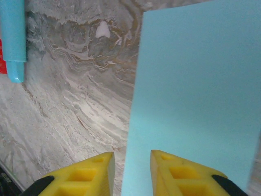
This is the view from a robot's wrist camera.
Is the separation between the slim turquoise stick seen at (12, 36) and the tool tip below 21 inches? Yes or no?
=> yes
